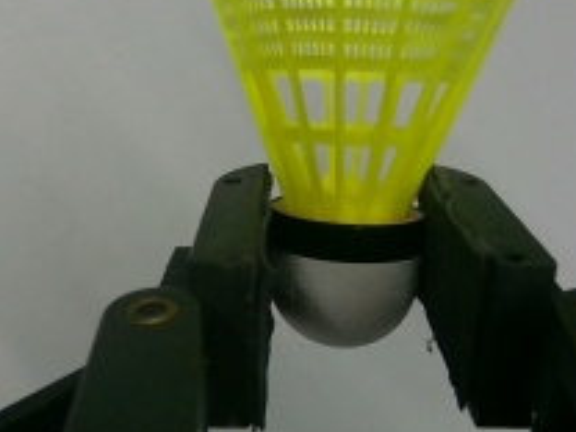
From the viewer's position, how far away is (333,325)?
8.3cm

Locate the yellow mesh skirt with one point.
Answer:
[369, 1]

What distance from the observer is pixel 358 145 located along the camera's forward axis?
0.242 ft

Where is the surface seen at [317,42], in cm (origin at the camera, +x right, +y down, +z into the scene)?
(0.3, -2.0, 6.8)

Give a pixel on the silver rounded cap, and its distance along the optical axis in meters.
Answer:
(347, 292), 0.080 meters

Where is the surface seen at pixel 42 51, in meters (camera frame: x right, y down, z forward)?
(-0.083, -0.056, 0.201)

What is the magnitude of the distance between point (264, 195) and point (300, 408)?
11.9 cm

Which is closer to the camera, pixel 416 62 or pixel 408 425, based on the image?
pixel 416 62

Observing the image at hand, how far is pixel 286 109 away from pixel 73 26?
16.1 centimetres

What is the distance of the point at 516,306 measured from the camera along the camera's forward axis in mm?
68

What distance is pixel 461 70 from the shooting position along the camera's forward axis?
70 millimetres

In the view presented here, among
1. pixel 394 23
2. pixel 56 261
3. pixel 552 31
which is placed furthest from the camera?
pixel 552 31

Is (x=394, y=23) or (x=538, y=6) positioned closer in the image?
(x=394, y=23)

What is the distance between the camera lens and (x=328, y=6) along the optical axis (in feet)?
0.21

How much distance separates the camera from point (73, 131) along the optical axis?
7.70 inches

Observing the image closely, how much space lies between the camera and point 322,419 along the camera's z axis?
0.19 meters

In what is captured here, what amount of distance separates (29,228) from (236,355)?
138 millimetres

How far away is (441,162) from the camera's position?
0.22 metres
